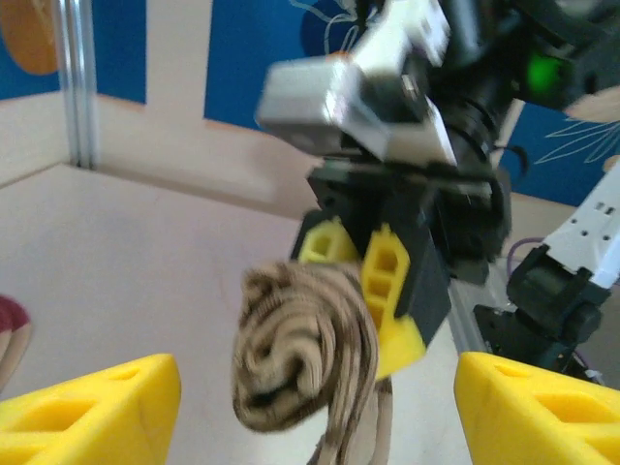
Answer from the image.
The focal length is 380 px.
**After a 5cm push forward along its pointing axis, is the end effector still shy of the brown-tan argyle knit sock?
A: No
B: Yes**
A

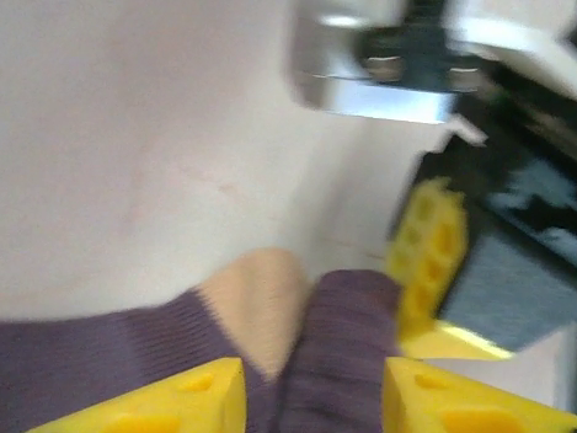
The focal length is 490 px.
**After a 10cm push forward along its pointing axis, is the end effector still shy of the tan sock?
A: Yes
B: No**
B

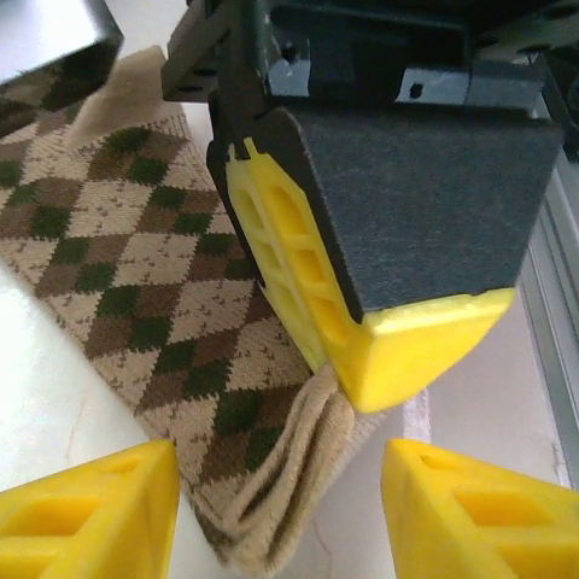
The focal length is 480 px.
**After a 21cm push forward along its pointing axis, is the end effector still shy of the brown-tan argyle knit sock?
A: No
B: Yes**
A

